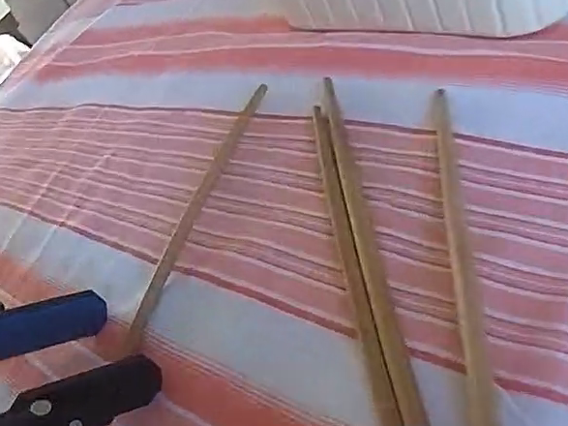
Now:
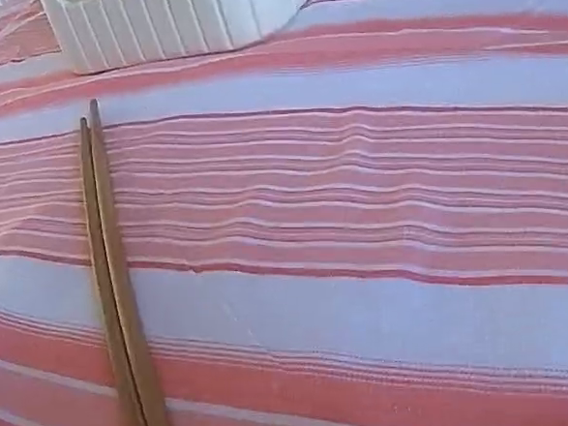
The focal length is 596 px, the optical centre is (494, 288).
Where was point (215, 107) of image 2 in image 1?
[496, 130]
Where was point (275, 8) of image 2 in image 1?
out of view
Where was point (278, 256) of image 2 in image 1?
out of view
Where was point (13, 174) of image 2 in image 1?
[224, 161]
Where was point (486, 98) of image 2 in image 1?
out of view
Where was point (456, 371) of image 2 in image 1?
out of view
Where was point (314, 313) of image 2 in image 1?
out of view
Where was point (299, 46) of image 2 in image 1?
out of view
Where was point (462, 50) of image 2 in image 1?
out of view
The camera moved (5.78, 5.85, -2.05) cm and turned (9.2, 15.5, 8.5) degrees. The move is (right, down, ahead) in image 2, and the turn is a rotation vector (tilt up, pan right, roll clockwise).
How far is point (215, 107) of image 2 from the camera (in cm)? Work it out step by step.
Match in image 1: (496, 130)
Lens distortion: too large to triangulate
Depth by eye ≈ 22.5 cm
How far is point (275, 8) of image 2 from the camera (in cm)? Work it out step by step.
Match in image 1: out of view, so can't triangulate
Depth by eye ≈ 26.4 cm
